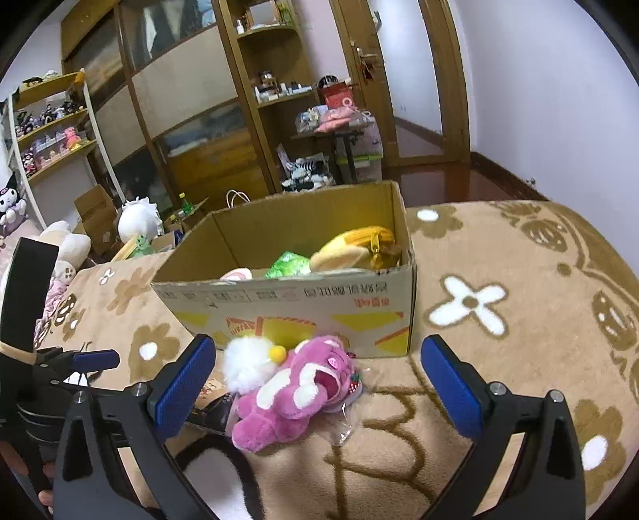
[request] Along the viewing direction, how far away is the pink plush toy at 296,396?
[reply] 146 mm.
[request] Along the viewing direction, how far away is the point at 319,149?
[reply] 1437 mm.
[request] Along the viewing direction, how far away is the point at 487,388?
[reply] 62 mm.
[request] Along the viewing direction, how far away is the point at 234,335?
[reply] 233 mm.
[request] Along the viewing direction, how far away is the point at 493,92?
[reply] 1051 mm.
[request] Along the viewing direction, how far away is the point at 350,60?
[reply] 1281 mm.
